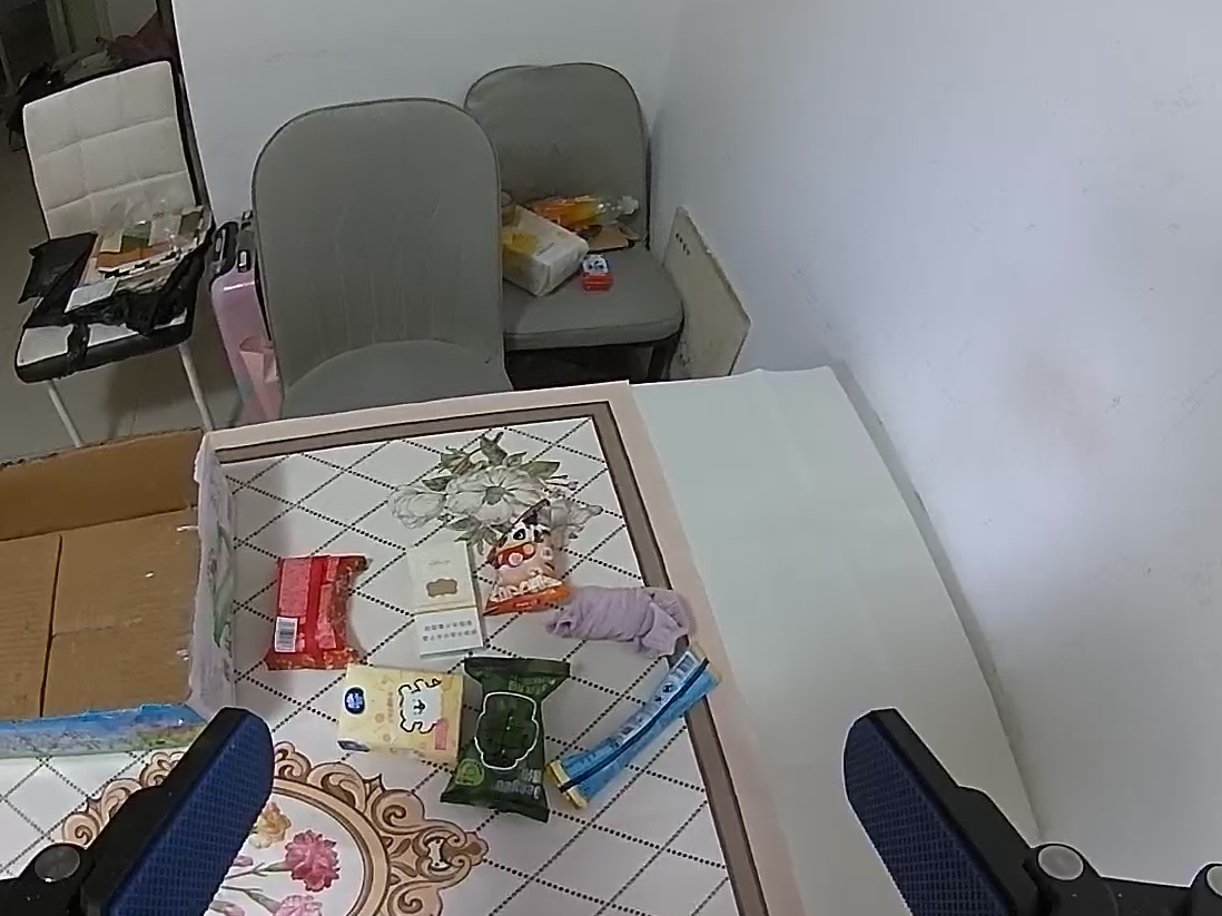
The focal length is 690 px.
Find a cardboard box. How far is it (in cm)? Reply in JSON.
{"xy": [65, 603], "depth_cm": 55.4}
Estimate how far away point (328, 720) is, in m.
0.54
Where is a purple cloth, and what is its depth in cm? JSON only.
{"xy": [647, 618], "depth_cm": 57.8}
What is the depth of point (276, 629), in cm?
55.4
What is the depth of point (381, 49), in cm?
111.3
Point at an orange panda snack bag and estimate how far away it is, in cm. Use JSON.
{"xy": [529, 558], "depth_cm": 59.5}
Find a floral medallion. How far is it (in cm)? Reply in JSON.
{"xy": [343, 864], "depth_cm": 47.7}
